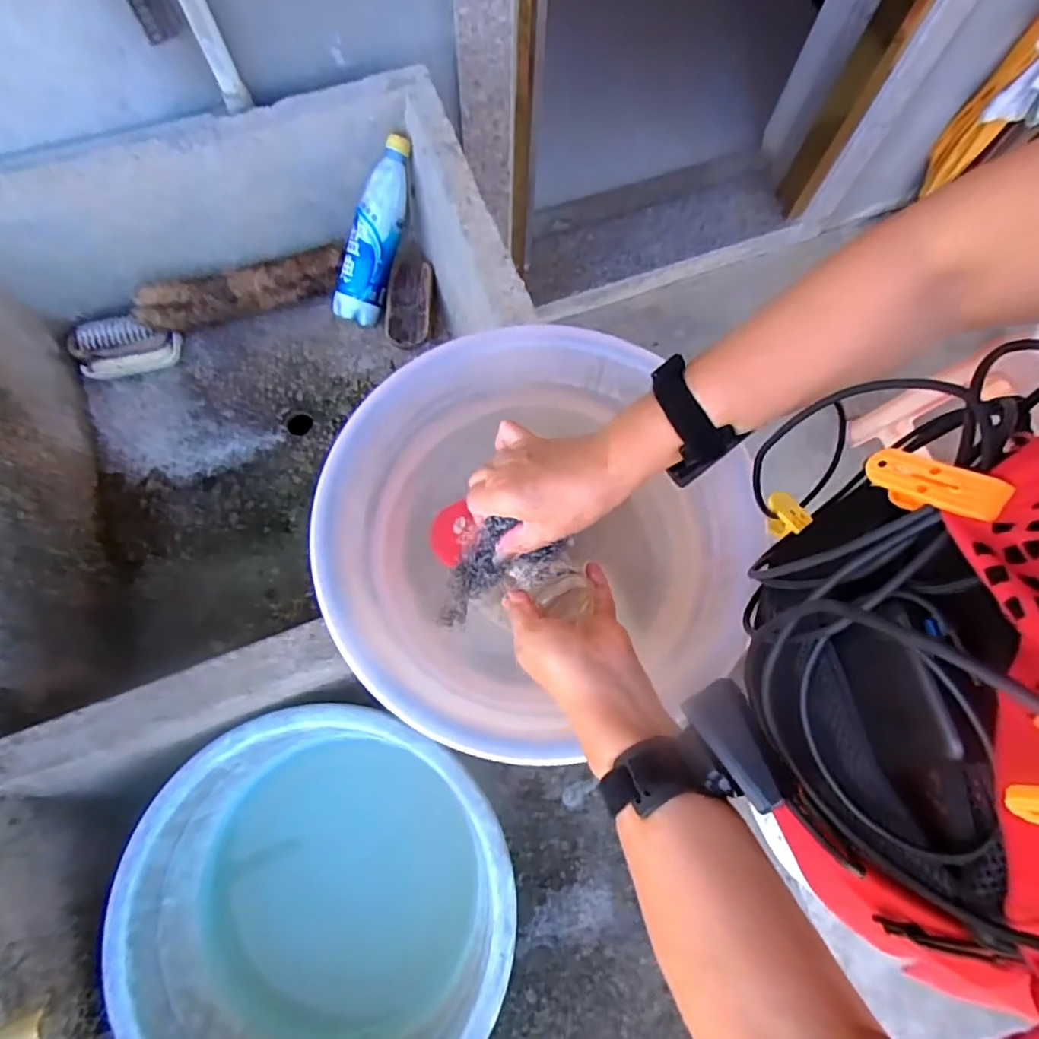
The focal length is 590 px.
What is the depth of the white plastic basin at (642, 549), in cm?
51.0
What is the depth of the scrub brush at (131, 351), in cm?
80.0
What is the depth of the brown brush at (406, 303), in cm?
79.8
